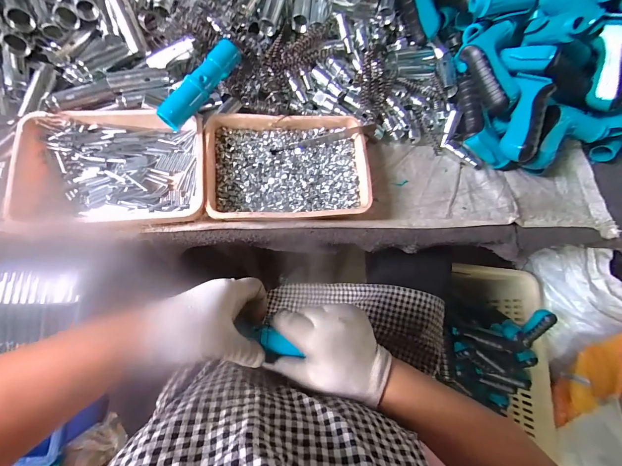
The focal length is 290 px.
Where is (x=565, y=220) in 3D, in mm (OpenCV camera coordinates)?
(384, -18, 447)

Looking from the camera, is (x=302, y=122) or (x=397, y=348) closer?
(x=302, y=122)

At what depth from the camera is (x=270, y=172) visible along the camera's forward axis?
38.6 cm

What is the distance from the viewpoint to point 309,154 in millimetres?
399

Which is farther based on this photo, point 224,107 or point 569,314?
point 569,314

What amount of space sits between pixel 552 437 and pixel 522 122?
28.31 inches

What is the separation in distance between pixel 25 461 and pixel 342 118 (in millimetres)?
662

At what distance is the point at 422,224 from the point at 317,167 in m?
0.166

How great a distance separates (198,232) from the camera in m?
0.367

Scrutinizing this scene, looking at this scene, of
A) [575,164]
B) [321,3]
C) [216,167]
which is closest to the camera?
[216,167]

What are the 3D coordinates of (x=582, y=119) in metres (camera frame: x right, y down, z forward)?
(0.395, -0.166, 0.430)

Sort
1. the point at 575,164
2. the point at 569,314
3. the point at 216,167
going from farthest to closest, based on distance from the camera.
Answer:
the point at 569,314 → the point at 575,164 → the point at 216,167

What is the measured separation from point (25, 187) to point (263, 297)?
0.308 meters

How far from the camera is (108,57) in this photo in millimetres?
369

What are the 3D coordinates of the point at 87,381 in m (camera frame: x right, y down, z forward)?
(-0.187, 0.124, 0.246)

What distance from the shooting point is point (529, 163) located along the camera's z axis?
1.346ft

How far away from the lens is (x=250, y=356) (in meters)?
0.285

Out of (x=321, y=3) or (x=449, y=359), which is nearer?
(x=321, y=3)

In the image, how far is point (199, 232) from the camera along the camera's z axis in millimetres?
368

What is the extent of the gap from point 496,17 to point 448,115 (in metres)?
0.149

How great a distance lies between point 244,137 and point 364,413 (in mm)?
341

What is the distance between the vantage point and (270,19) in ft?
1.292

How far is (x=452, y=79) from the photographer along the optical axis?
44.8cm
